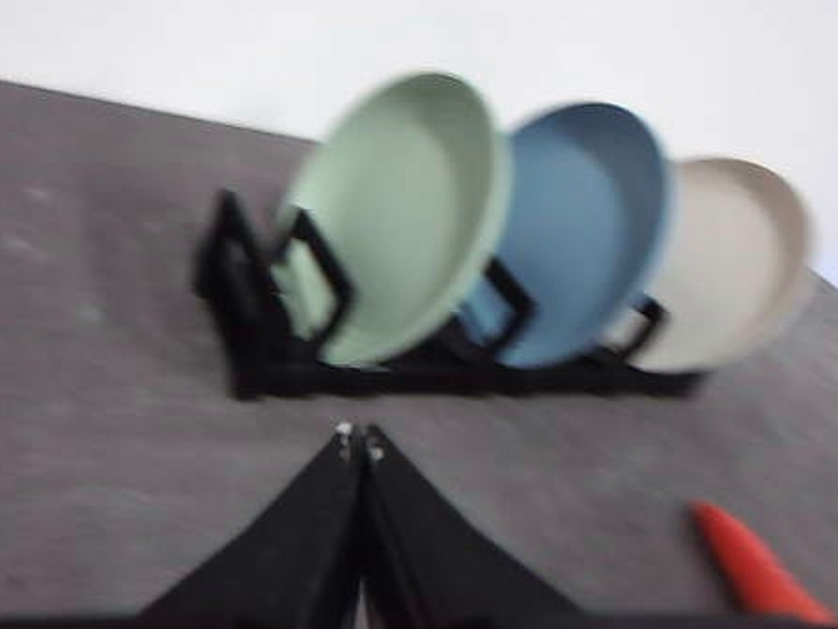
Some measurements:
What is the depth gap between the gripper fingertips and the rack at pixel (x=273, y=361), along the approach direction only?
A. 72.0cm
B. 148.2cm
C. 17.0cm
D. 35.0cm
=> D
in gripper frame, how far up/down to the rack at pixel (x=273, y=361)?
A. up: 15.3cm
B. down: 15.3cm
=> B
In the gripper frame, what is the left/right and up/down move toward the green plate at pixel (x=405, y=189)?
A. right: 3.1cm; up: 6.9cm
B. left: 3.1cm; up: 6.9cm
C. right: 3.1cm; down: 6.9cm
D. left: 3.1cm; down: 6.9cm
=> C
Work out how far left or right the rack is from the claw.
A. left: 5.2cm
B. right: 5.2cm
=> A
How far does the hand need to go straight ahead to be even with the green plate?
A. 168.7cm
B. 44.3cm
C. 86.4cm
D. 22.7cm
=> B
